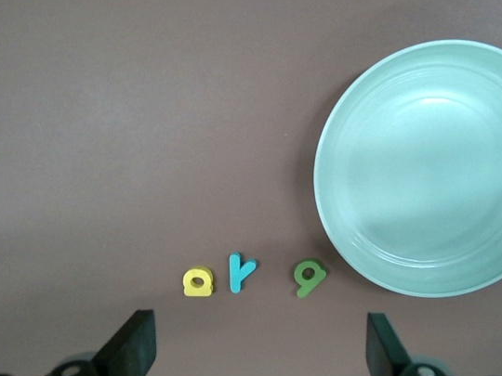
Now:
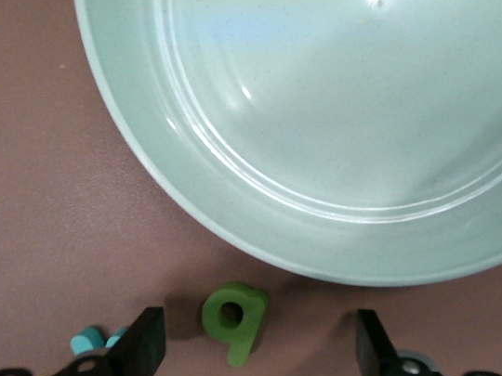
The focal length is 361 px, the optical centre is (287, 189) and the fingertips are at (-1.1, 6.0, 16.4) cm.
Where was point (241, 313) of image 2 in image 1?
[313, 274]
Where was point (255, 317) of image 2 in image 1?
[318, 278]
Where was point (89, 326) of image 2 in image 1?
[238, 252]
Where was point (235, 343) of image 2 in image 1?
[304, 287]
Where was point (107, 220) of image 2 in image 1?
[271, 194]
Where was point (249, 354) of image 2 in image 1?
[308, 294]
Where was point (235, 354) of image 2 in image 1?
[301, 291]
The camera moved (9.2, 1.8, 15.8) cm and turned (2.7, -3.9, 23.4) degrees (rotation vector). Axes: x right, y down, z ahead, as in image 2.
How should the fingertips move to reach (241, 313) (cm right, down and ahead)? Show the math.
Match in image 1: (313, 274)
Lens distortion: small
Corrected for the turn = (313, 274) rotated by (-2.7, 3.9, -23.4) degrees = (374, 270)
Shift in x = 374 − 241 = 133 px
Pixels from centre = 374 − 287 = 87 px
Depth = (focal length × move right − pixels from centre × move ahead) ÷ shift = (361 × 9.2 − 87 × 15.8) ÷ 133 = (3321.2 − 1374.6) ÷ 133 = 1946.6 ÷ 133 = 14.6 cm
Right of the camera = (x − centre x) × depth ÷ focal length = (241 − 287) × 14.6 ÷ 361 = -1.9 cm
Down from the camera = (y − centre y) × depth ÷ focal length = (313 − 189) × 14.6 ÷ 361 = 5.0 cm
From the fingertips = (right, down, depth) − fingertips = (-1.9, 5.0, 14.6) − (-1.1, 6.0, 16.4) = (-0.8, -1.0, -1.8) cm
Would the fingertips close on that exact spot? maybe
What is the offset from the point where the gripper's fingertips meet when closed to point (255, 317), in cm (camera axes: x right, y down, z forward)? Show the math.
Match in image 1: (318, 278)
Lens distortion: small
Corrected for the turn = (318, 278) rotated by (-2.7, 3.9, -23.4) degrees = (380, 272)
Shift in x = 380 − 255 = 125 px
Pixels from centre = 380 − 287 = 93 px
Depth = (focal length × move right − pixels from centre × move ahead) ÷ shift = (361 × 9.2 − 93 × 15.8) ÷ 125 = (3321.2 − 1469.4) ÷ 125 = 1851.8 ÷ 125 = 14.8 cm
Right of the camera = (x − centre x) × depth ÷ focal length = (255 − 287) × 14.8 ÷ 361 = -1.3 cm
Down from the camera = (y − centre y) × depth ÷ focal length = (317 − 189) × 14.8 ÷ 361 = 5.2 cm
From the fingertips = (right, down, depth) − fingertips = (-1.3, 5.2, 14.8) − (-1.1, 6.0, 16.4) = (-0.2, -0.8, -1.6) cm
Would the fingertips close on that exact spot? yes
